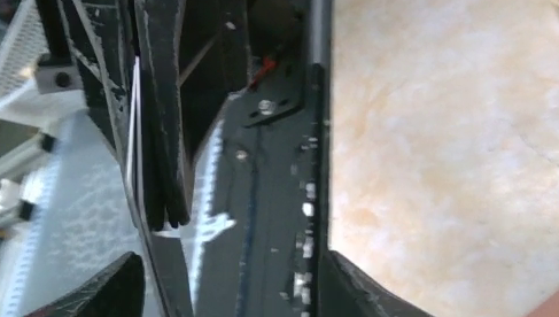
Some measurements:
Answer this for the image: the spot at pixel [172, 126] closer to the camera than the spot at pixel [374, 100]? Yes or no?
Yes.

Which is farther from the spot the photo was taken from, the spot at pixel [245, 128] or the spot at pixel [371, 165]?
The spot at pixel [245, 128].

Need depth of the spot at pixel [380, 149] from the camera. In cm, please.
Roughly 37.3 centimeters.

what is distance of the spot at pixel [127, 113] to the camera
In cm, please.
Roughly 11.7 centimeters.

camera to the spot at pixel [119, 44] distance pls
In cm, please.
Roughly 12.3 centimeters.

